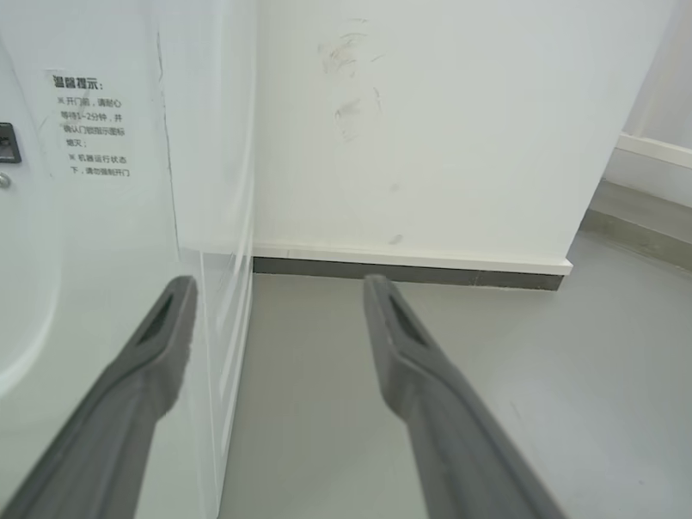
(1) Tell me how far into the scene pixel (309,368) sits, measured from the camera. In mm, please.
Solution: 740mm, roughly.
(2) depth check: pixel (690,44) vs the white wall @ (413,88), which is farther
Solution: Pixel (690,44) is further.
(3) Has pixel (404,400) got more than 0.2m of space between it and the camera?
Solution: No
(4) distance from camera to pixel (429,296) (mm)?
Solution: 965mm.
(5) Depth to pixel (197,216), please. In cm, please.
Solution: The depth is 27.1cm.
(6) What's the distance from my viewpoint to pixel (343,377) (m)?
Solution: It's roughly 0.734m from the lens.
